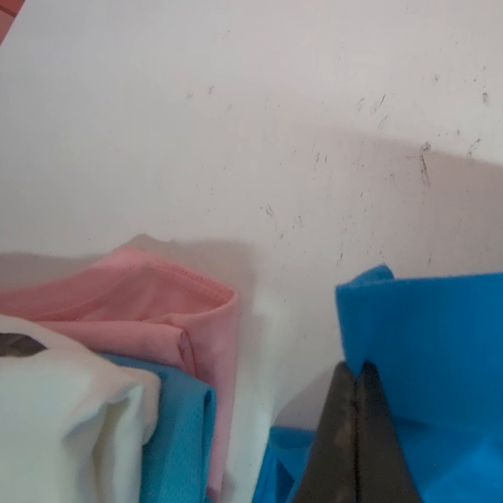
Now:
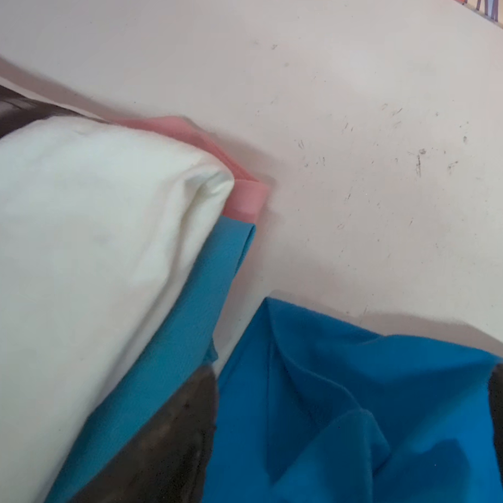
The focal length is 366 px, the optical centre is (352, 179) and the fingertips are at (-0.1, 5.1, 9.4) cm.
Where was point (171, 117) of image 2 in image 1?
[124, 247]
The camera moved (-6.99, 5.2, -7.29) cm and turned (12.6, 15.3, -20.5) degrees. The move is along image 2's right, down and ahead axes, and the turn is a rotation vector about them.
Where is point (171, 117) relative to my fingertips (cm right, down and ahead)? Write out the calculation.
Match in image 1: (124, 247)
Lens distortion: small
Corrected for the turn = (124, 247) rotated by (-12.6, -15.3, 20.5) degrees = (-90, 228)
Disparity in x = -90 − 171 = -261 px
Pixels from centre = -90 − 352 = -442 px
Depth = (focal length × move right − pixels from centre × move ahead) / disparity = (366 × (-6.99) − (-442) × (-7.29)) / (-261) = (-2558.34 − 3222.18) / (-261) = -5780.52 / (-261) = 22.1 cm
Right of the camera ≈ -11.0 cm
Down from the camera ≈ -3.5 cm
Offset = (right, down, depth) − fingertips = (-11.0, -3.5, 22.1) − (-0.1, 5.1, 9.4) = (-10.9, -8.6, 12.7) cm
Between the fingers? no
